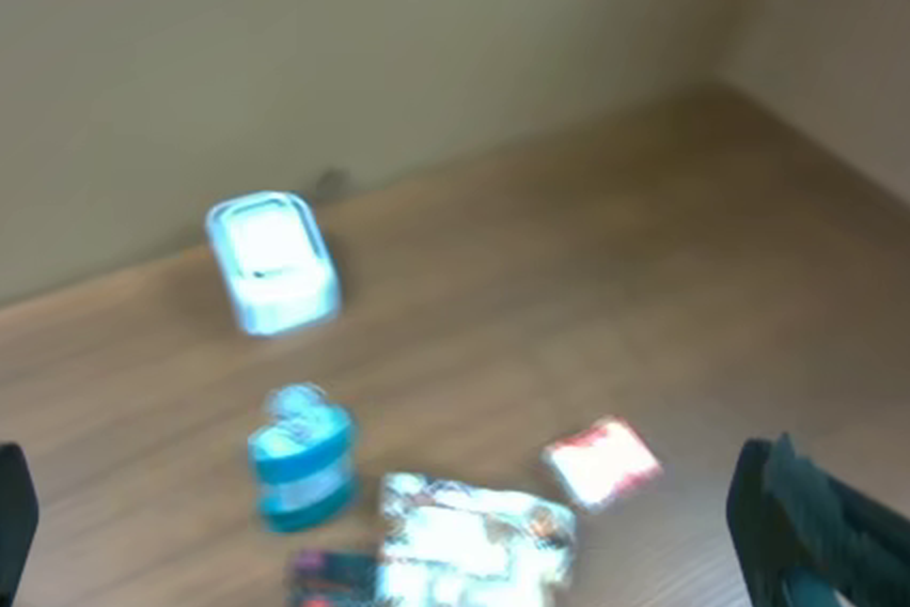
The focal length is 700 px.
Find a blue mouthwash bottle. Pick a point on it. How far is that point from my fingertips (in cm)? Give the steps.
Where the fingertips would meet: at (378, 480), depth ≈ 9.5 cm
Blue mouthwash bottle: at (302, 445), depth ≈ 48.1 cm
Ahead = object depth - fingertip depth = 48.1 - 9.5 = 38.6 cm
Right of the fingertips ≈ -5.7 cm
Down from the fingertips ≈ 11.2 cm
Distance = √(ahead² + right² + down²) = √(38.6² + (-5.7)² + 11.2²) = 40.6 cm
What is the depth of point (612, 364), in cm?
70.2
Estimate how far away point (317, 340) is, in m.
0.72
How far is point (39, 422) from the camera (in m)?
0.64
